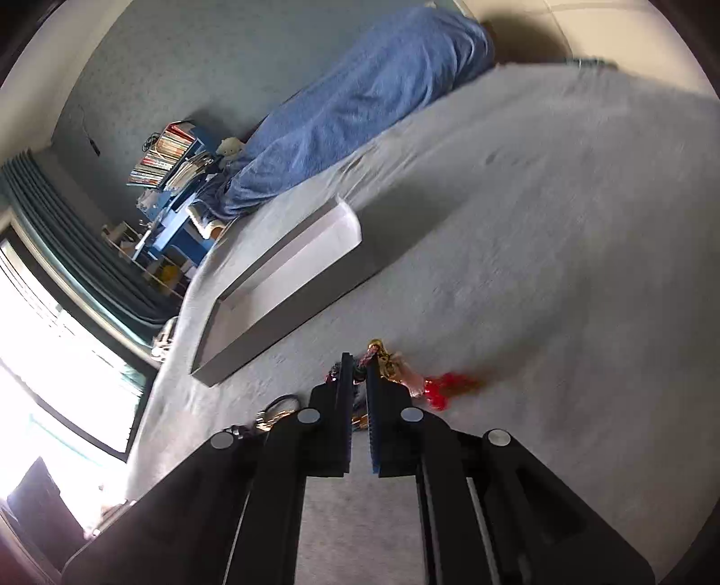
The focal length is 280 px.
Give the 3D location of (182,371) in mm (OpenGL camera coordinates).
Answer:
(-337, -148, -449)

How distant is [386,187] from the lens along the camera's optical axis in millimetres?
419

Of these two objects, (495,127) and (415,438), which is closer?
(415,438)

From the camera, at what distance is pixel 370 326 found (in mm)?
235

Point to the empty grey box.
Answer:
(288, 315)

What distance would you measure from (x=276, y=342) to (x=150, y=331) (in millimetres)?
1993

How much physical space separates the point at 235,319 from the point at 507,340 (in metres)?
0.416

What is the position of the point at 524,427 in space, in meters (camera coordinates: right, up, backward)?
(0.086, -0.067, -0.110)

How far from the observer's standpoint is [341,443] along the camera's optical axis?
0.073 m

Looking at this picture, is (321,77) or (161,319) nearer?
(321,77)

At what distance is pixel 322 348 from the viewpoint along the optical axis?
255 mm

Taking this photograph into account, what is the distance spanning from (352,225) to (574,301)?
30.7 centimetres

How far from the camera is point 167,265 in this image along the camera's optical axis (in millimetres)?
1978

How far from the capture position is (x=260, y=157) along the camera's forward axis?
99.1 centimetres

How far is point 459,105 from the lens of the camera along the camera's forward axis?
21.22 inches

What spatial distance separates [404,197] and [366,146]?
0.491 meters

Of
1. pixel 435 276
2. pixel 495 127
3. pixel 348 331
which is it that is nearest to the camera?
pixel 435 276

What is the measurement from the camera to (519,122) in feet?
1.018
